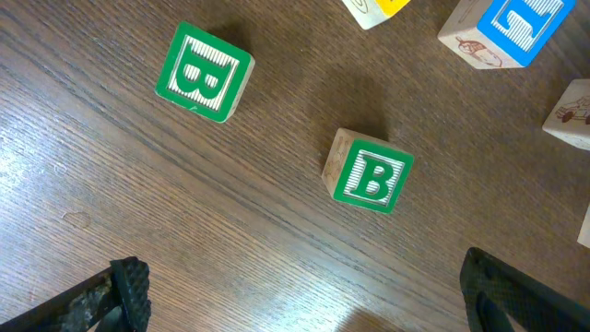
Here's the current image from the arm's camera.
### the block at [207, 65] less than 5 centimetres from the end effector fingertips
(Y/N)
N

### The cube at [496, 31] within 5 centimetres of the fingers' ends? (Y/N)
N

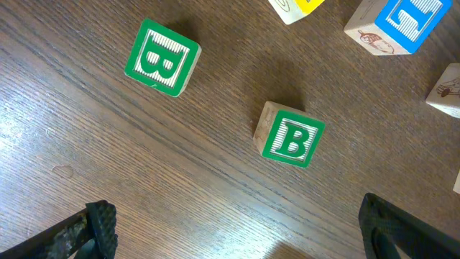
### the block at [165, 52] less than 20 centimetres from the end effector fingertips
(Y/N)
Y

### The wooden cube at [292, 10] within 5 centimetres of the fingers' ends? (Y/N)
N

